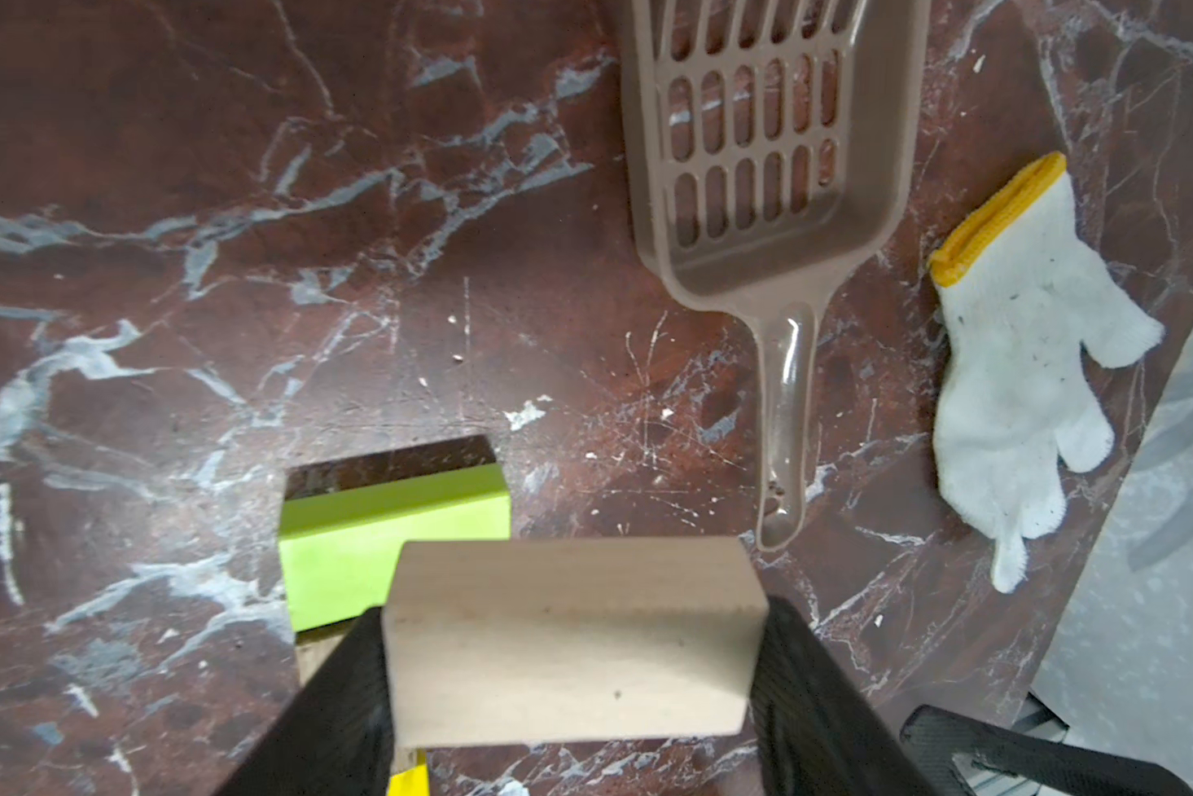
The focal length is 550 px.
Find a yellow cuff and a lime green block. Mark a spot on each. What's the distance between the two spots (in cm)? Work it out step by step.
Yellow cuff: at (1011, 201), depth ≈ 21.0 cm
Lime green block: at (344, 530), depth ≈ 14.3 cm
Offset across the image ≈ 24.7 cm
Depth offset = 21.0 - 14.3 = 6.7 cm
Total distance = sqrt(offset across the image^2 + depth offset^2) = sqrt(24.7^2 + 6.7^2) = 25.6 cm
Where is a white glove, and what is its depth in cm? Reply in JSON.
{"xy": [1028, 292], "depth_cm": 23.4}
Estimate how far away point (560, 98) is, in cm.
14.4
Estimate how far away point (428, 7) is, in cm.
12.7
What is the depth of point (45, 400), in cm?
12.3
